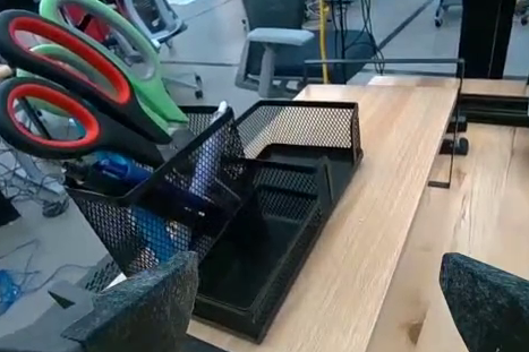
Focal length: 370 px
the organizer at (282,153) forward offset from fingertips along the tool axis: 11.1 in
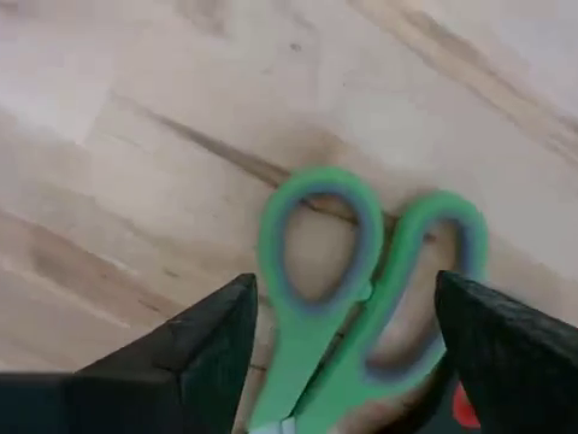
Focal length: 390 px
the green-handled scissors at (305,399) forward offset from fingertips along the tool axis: 0.3 in
